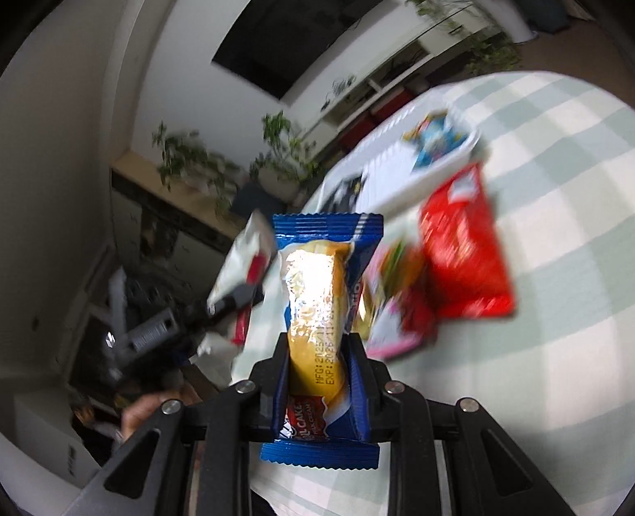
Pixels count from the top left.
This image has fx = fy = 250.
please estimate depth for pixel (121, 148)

2207 mm.

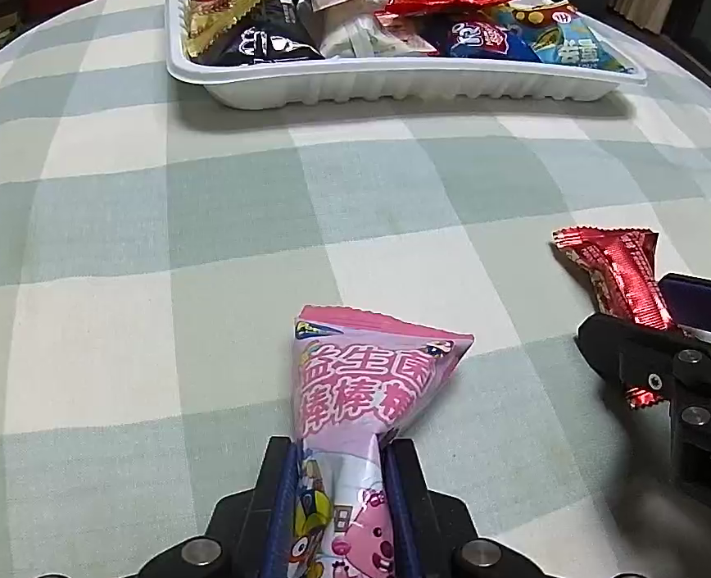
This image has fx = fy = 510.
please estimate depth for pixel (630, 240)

172 mm.

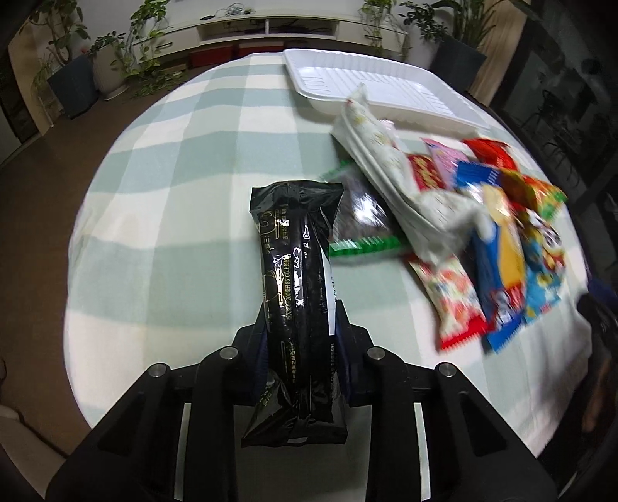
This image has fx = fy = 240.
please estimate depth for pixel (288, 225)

109 mm.

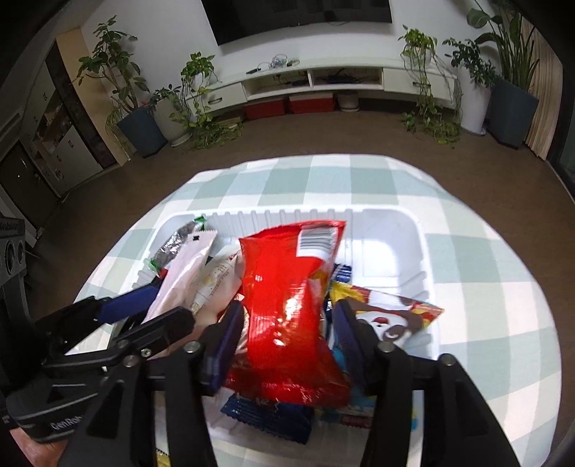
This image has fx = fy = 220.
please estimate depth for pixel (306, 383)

100 mm.

